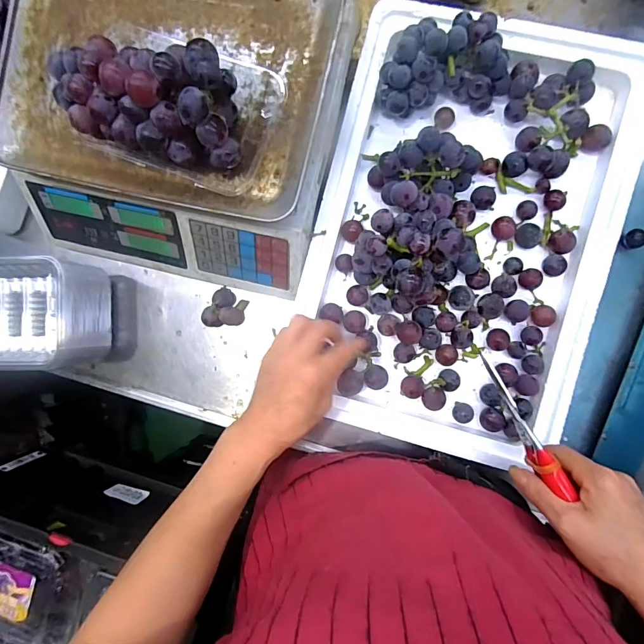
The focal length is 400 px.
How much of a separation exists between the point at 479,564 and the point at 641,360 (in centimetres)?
31.2

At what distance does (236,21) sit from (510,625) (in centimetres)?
51.1

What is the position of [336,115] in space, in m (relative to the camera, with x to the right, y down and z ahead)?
(0.015, -0.214, 0.411)

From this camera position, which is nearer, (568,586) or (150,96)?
(568,586)

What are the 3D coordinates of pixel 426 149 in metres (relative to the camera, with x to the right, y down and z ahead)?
(0.102, -0.167, 0.387)

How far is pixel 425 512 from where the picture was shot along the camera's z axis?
0.972 feet

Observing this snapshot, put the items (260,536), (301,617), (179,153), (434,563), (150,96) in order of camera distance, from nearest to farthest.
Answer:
(301,617), (434,563), (150,96), (179,153), (260,536)

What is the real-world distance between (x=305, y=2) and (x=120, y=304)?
1.307 feet

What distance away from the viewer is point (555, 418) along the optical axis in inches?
16.10

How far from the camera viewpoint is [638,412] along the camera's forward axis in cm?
39.8

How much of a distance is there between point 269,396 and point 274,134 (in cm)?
24.3

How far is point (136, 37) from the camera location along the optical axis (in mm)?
393

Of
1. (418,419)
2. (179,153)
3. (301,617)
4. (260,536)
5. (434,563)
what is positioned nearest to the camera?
(301,617)

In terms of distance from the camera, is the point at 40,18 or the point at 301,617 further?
the point at 40,18

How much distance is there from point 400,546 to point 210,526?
150mm

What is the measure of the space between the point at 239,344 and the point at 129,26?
1.139 ft

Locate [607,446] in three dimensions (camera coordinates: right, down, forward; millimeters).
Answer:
(302, 132, 421)

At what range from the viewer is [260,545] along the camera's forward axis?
1.225ft

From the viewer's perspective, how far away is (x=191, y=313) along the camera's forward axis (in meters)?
0.50

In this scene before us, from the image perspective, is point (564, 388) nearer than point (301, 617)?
No

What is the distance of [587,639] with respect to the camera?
20.1 cm

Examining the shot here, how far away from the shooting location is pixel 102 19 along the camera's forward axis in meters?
0.40

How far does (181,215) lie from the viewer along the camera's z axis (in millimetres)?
412
